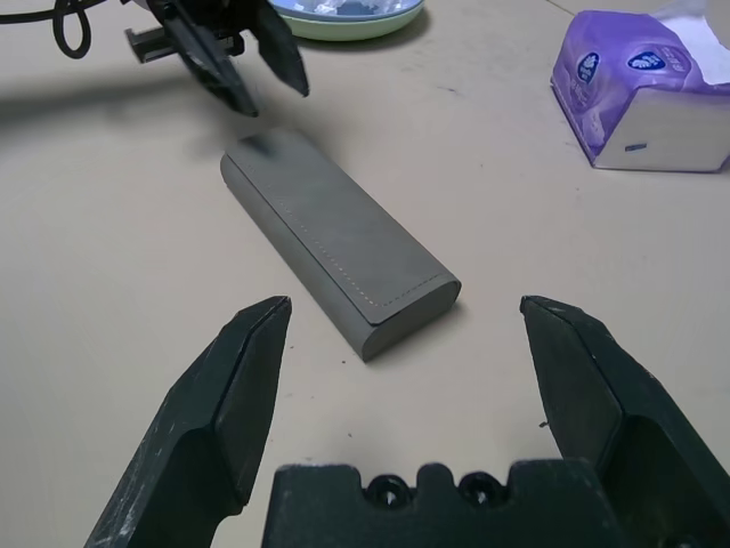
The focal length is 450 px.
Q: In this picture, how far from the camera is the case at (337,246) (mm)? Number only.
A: 215
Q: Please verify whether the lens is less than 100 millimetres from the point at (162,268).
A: no
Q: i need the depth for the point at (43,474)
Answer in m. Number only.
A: 0.163
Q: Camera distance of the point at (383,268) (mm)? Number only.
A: 207
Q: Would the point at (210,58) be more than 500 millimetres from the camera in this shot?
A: no
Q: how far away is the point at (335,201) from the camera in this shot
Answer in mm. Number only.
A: 237
